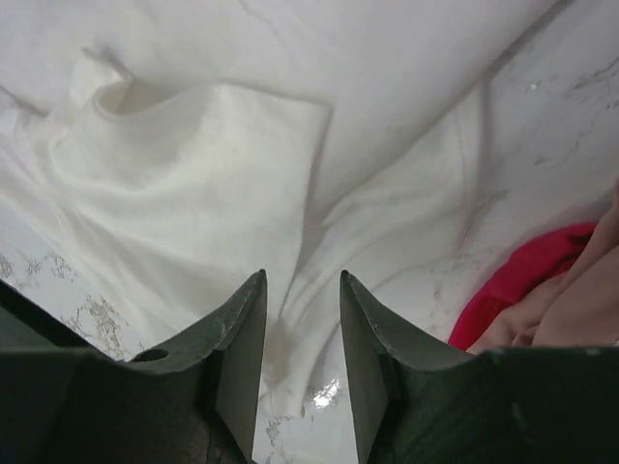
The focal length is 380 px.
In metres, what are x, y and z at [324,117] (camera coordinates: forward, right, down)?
(0.168, 0.007, -0.051)

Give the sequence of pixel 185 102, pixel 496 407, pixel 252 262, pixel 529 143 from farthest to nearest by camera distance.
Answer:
pixel 252 262 > pixel 185 102 > pixel 529 143 > pixel 496 407

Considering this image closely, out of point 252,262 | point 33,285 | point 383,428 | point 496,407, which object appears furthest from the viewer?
point 33,285

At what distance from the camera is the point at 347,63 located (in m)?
0.155

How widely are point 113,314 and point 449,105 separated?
11.09 inches

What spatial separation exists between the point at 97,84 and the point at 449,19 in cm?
17.3

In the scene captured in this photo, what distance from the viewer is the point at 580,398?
3.1cm

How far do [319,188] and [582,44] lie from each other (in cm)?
11.4

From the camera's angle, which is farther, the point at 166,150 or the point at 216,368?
the point at 166,150

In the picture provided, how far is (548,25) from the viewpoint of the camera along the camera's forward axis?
0.129m

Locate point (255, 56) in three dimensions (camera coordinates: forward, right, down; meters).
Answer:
(0.165, -0.023, -0.078)

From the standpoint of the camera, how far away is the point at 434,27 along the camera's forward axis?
0.457 ft

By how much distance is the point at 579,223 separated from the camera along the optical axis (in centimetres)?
15.5

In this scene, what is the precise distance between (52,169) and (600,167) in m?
0.292

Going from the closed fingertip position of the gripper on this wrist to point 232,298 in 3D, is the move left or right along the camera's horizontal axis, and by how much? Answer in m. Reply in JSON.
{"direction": "left", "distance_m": 0.022}

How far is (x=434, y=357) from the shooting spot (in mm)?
72

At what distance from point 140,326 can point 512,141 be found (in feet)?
0.888

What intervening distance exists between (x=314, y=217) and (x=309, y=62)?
0.240ft

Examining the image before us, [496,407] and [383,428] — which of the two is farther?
[383,428]

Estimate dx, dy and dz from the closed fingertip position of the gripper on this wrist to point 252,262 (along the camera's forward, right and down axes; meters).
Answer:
(0.073, -0.030, -0.003)

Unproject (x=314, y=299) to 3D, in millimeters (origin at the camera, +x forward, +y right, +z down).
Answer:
(221, 4, 39)

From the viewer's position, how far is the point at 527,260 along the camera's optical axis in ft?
0.512

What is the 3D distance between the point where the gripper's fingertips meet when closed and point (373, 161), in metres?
0.066

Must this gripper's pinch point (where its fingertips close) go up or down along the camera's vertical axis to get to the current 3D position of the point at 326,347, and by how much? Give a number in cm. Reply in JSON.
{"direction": "down", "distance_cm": 5.1}

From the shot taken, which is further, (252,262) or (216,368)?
(252,262)

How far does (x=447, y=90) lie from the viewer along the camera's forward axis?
0.148 meters

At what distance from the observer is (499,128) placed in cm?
14.9
